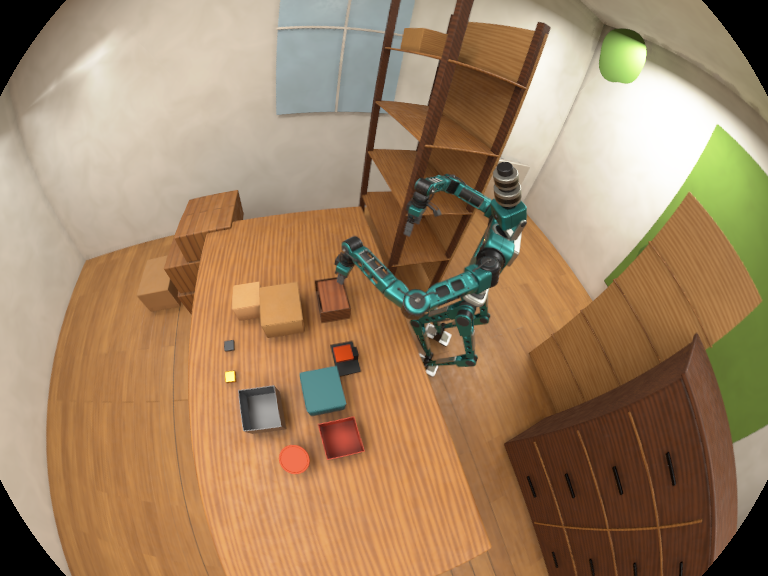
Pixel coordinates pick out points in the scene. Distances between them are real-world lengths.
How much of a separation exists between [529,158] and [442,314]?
286.1 cm

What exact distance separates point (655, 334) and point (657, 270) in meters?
0.371

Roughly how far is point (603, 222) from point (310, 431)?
348.9 cm

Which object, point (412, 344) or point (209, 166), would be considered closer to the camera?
point (412, 344)

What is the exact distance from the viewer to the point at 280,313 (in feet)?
2.948

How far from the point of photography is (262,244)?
1219mm

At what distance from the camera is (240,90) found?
137.9 cm

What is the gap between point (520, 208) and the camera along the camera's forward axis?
0.820 meters

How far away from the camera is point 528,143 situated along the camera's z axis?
2565 millimetres

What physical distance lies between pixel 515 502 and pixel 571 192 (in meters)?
3.451

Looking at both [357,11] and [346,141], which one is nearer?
[357,11]

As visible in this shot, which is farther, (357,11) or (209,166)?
(209,166)

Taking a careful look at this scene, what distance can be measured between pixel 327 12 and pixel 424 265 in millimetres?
2281

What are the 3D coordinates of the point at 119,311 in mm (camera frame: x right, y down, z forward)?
(-2478, 220, 1505)

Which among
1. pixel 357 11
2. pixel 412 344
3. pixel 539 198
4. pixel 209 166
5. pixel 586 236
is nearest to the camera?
pixel 412 344

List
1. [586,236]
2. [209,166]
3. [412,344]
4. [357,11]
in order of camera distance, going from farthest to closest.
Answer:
[586,236], [209,166], [357,11], [412,344]

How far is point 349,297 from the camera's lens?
3.657 ft

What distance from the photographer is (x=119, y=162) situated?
1254 mm

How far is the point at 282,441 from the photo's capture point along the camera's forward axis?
71.9 cm

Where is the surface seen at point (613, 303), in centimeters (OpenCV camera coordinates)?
(145.0, 9.8, 117.9)

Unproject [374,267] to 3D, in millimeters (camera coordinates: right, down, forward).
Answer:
(-31, -67, 843)

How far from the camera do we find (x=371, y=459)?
736 mm

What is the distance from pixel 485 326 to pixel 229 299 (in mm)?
1916
